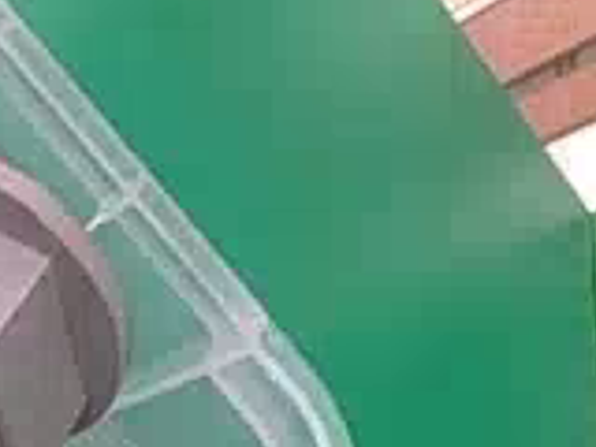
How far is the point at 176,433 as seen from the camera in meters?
0.221

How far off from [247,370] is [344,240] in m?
0.379

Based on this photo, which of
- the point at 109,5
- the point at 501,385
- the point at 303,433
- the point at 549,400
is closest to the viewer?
the point at 303,433

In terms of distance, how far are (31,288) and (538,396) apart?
62.6 cm

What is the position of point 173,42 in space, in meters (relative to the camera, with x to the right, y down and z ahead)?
(-0.082, -0.117, 0.521)

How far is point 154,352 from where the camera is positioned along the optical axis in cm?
20.9

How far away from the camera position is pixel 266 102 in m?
0.581

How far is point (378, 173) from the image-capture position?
671 millimetres

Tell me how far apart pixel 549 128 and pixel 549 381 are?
987 millimetres

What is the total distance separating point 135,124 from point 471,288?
367 millimetres

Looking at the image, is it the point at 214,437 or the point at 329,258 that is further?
the point at 329,258

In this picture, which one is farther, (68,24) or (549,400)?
(549,400)

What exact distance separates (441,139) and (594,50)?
1.126m

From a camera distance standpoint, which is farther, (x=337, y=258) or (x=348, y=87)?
(x=348, y=87)

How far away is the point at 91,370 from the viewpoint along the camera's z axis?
195mm

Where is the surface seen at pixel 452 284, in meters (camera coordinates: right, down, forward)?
(0.119, 0.050, 0.694)

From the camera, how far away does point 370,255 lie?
604mm

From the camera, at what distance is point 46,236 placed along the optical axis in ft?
0.584

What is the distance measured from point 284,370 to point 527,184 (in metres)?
0.791

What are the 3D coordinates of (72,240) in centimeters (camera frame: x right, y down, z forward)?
(-5.2, 0.4, 18.1)

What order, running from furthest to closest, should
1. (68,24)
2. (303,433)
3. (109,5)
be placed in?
(109,5)
(68,24)
(303,433)

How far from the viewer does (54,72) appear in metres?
0.180

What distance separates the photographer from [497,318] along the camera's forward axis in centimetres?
73.2
